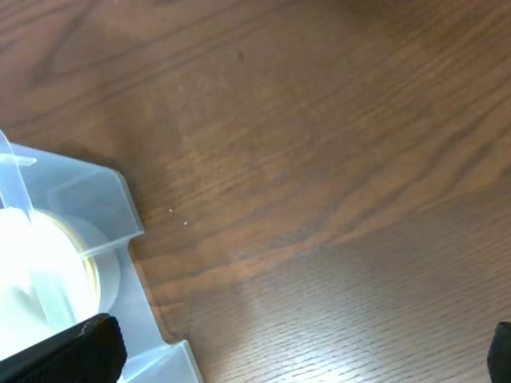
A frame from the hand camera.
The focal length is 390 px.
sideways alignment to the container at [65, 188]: 18.3 cm to the left
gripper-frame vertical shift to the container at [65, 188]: 3.5 cm down
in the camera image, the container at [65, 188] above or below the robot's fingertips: above
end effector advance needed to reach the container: 20.3 cm
